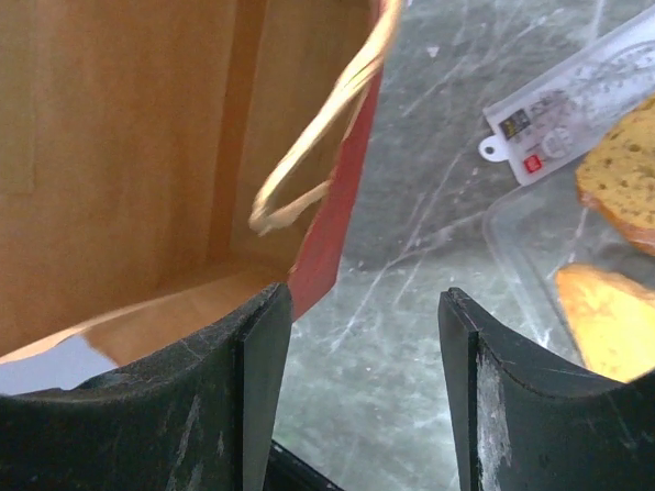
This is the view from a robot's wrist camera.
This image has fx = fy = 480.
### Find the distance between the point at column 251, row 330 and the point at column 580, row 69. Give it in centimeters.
37.5

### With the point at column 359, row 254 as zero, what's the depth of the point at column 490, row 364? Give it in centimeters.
-39.8

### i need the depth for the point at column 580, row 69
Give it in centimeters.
36.3

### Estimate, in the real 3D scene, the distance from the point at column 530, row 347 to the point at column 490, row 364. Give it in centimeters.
1.2

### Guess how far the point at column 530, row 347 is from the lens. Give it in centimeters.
9.1

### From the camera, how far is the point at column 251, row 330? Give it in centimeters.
10.7

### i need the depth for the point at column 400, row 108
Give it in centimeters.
47.3

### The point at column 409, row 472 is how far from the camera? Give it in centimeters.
41.7

